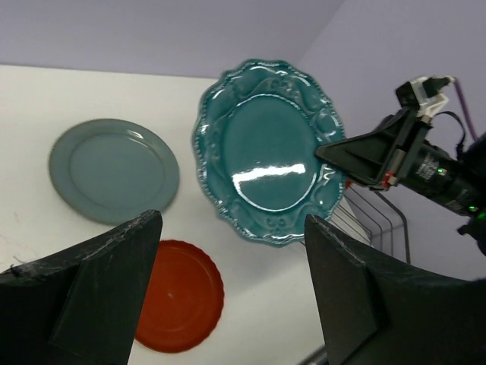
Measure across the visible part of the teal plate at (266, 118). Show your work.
True span ≈ 19.5 cm
Opposite edges: (267, 60), (270, 244)
Span in the image = √((270 - 267)² + (244 - 60)²) = 184 px
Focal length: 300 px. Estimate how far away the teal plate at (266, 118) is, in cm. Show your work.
Distance from the camera = focal length · true span / span in the image = 300 · 19.5 / 184 = 31.8 cm
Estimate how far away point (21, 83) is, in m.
0.544
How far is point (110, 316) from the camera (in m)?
0.096
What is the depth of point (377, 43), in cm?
73.5
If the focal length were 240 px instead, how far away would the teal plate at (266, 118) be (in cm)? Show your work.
Distance from the camera = focal length · true span / span in the image = 240 · 19.5 / 184 = 25.4 cm
